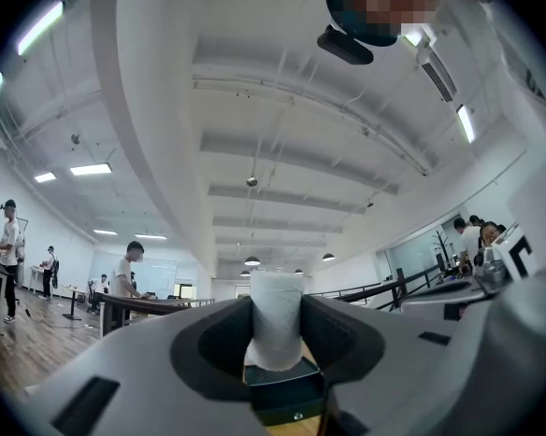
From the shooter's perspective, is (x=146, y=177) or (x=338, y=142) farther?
(x=338, y=142)

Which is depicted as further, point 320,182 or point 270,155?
point 320,182

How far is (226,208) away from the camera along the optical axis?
169.70 inches

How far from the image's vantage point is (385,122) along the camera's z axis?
188.5 cm

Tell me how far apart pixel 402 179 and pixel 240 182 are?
4.680 meters

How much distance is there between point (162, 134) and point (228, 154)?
1.436 m

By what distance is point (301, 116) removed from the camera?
2.118m

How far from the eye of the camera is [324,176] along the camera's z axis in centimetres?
337.6

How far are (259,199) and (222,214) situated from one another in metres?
1.591

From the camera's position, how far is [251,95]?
1602mm

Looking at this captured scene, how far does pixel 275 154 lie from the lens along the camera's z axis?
2.761m

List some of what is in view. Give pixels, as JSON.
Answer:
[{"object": "dark green box", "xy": [288, 398]}]

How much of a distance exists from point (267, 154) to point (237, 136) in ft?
2.194

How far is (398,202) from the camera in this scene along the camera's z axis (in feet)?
12.023

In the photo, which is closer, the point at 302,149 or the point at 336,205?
the point at 302,149

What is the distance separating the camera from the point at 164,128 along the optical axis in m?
1.162

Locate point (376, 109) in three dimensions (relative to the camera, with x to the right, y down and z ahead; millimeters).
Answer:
(1706, -1840, 1724)

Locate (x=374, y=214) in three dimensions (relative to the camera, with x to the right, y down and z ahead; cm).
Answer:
(368.8, -17.3, 449.8)
